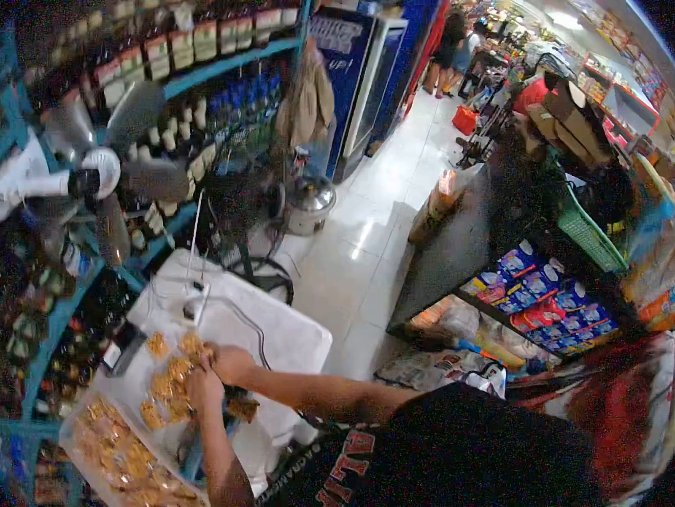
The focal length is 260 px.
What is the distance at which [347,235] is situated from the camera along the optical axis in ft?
5.276

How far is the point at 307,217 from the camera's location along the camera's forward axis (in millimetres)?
1414

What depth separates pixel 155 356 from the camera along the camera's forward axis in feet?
1.412

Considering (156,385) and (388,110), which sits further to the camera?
(388,110)

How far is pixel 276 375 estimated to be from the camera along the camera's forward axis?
0.339 meters

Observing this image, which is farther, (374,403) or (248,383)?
(248,383)

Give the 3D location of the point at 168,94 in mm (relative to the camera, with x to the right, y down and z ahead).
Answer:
(-608, -587, 663)

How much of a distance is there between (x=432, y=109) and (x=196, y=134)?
3.235 meters

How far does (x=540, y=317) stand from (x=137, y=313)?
1261 mm

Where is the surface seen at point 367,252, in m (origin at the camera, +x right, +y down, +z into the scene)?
(0.181, -0.005, 1.570)

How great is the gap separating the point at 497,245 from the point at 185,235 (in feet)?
3.542

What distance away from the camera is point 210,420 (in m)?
0.315

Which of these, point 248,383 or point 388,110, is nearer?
point 248,383

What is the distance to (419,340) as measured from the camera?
112.8 centimetres

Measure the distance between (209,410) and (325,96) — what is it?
49.09 inches

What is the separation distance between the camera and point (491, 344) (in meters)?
1.054

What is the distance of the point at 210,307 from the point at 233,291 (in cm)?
7.2

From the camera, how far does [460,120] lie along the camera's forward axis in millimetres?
2644

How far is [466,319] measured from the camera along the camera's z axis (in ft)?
3.423

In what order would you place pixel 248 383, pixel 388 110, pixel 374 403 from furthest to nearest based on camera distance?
pixel 388 110, pixel 248 383, pixel 374 403

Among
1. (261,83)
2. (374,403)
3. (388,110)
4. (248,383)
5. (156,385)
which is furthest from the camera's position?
(388,110)

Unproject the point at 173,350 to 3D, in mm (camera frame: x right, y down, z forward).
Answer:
(-355, 210, 452)

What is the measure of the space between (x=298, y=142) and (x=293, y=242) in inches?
22.31
